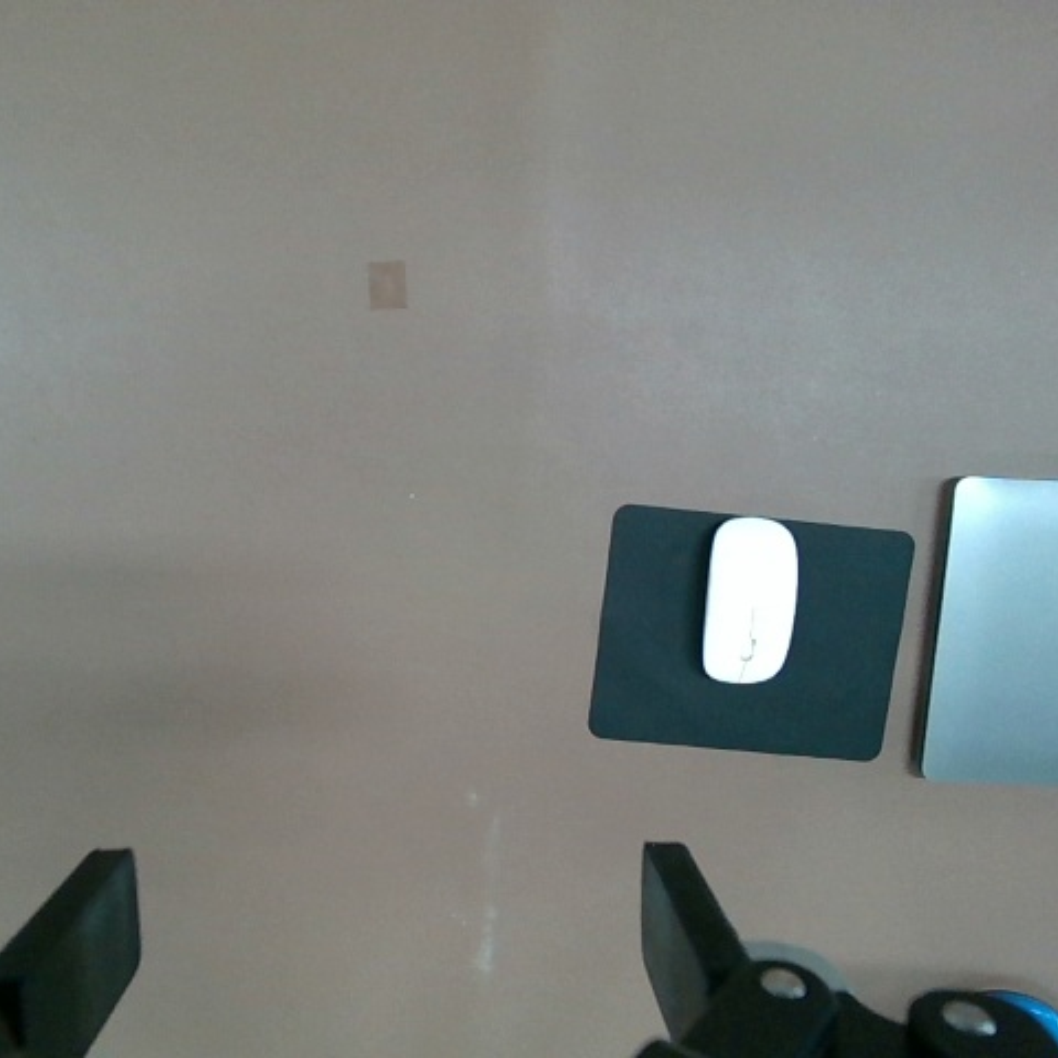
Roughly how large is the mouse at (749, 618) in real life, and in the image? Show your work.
Actual size ≈ 11.0 cm
Edge pixels: (745, 682), (757, 519)
Size in the image = √((757 - 745)² + (682 - 519)²) = 163 px
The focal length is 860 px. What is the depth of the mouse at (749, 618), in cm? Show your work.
Distance = focal length · actual size / size in the image = 860 · 11.0 / 163 = 58.0 cm
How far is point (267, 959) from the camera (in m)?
0.608
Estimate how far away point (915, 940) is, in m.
0.613
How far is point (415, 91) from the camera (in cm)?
53.4
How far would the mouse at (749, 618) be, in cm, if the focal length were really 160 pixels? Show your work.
Distance = focal length · actual size / size in the image = 160 · 11.0 / 163 = 10.8 cm
